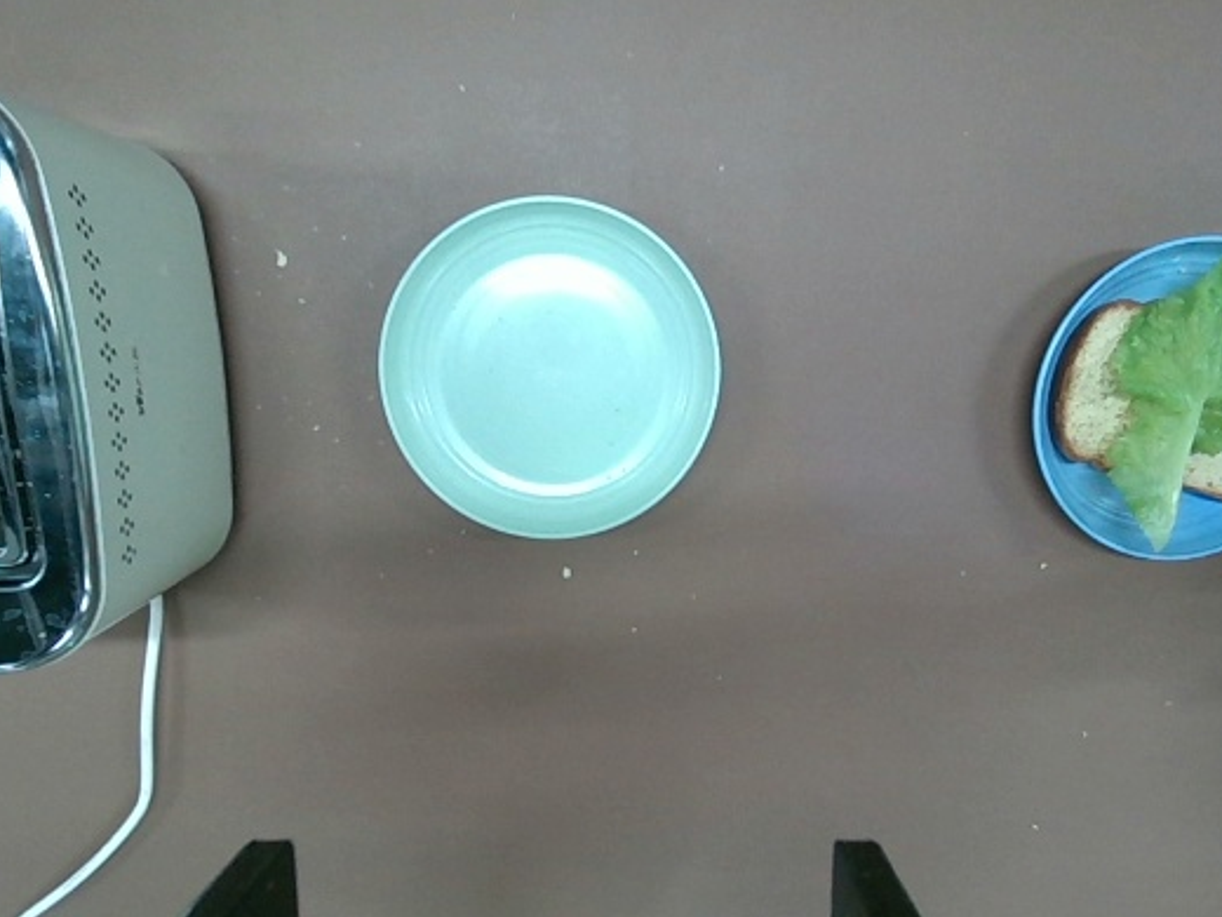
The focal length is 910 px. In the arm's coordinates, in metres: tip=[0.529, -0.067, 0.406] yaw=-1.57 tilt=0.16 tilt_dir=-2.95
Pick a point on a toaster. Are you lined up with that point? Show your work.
Toaster: at (50, 447)
Where the gripper would land: (587, 457)
Error right in the picture ≈ -0.219 m
Error up in the picture ≈ 0.042 m
Picture right, in the arm's axes = (cos(yaw), sin(yaw)) = (cos(-1.57), sin(-1.57)) = (0.001, -1.000)
Picture up, in the arm's axes = (-sin(yaw), cos(yaw)) = (1.000, 0.001)
Move = error right · picture right + error up · picture up = -0.219 · (0.001, -1.000) + 0.042 · (1.000, 0.001) = (0.042, 0.219) m
Goal = tip + move = (0.529, -0.067) + (0.042, 0.219) = (0.571, 0.152) m
Distance to move = √(0.042² + 0.219²) = 0.223 m
Lined up (within 0.02 m)? 0.223 ≥ 0.02, so no
